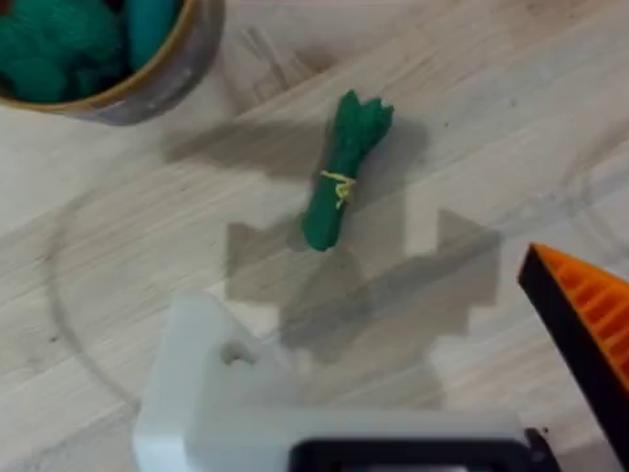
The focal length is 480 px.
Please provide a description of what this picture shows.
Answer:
A green bundle tied with a thin yellow band lies on a pale wood-grained surface, with a container of green items at the upper left and parts of a gripper along the lower and right edges.
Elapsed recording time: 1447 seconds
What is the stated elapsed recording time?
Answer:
The elapsed recording time is 1447 seconds.
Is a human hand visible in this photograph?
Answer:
No, none is visible.
Point (x=434, y=163) — depth? (in cm) Return JSON.
Answer:
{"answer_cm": 32.0}
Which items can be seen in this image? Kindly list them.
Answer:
Tied green bundle, container, green items, gripper parts, wood-grained surface
